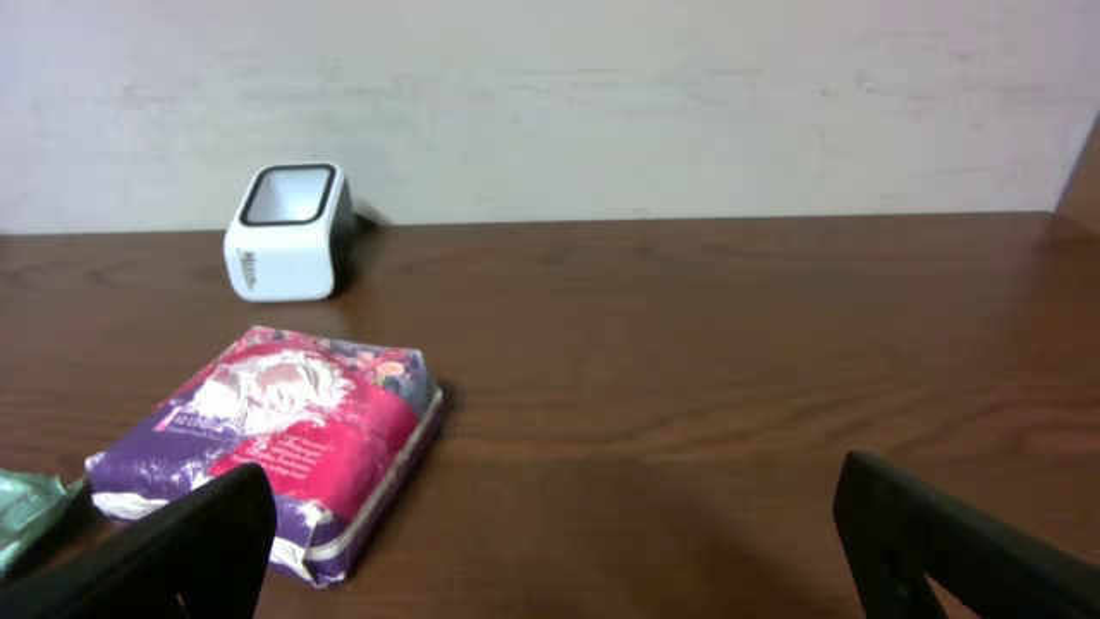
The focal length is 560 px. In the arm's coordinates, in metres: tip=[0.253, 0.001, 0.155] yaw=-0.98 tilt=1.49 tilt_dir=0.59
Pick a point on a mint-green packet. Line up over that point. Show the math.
Mint-green packet: pixel (36, 499)
Going straight down, the gripper lands: below the picture
Error right in the picture ≈ -0.245 m
Error up in the picture ≈ 0.115 m
Picture right, in the arm's axes = (cos(yaw), sin(yaw)) = (cos(-0.98), sin(-0.98)) = (0.557, -0.830)
Picture up, in the arm's axes = (-sin(yaw), cos(yaw)) = (0.830, 0.557)
Move = error right × picture right + error up × picture up = -0.245 × (0.557, -0.830) + 0.115 × (0.830, 0.557) = (-0.041, 0.267) m
New position = tip + move = (0.253, 0.001) + (-0.041, 0.267) = (0.212, 0.268) m
Distance to move = √((-0.041)² + 0.267²) = 0.270 m
Lined up before the move (within 0.02 m)? 0.270 ≥ 0.02, so no
